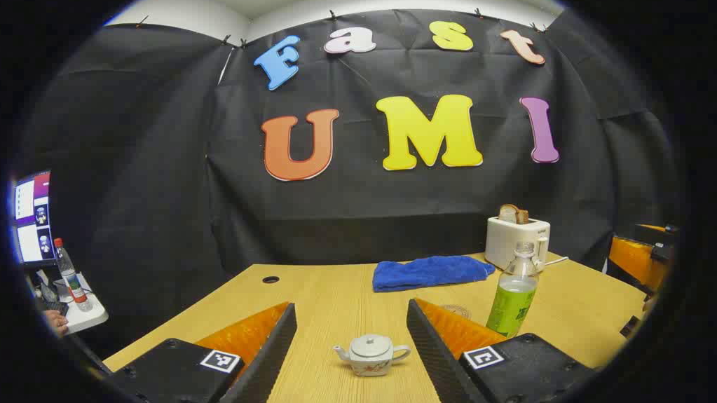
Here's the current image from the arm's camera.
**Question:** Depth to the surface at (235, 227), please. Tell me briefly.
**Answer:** It's 79.3 centimeters away.

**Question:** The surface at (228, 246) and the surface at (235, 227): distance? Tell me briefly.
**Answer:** 10.0 centimeters or so.

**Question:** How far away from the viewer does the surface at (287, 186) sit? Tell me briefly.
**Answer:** Its depth is about 76.5 centimeters.

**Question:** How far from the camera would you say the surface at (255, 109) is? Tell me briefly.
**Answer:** It's 81.4 centimeters away.

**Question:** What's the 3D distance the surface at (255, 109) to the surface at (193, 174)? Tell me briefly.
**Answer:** 40.2 centimeters

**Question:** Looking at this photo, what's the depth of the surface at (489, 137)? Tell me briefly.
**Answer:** It's roughly 65.6 centimeters from the lens.

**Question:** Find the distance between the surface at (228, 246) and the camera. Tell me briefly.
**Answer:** Approximately 78.6 centimeters.

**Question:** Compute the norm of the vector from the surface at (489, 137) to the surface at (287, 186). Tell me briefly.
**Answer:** About 74.2 centimeters, straight-line.

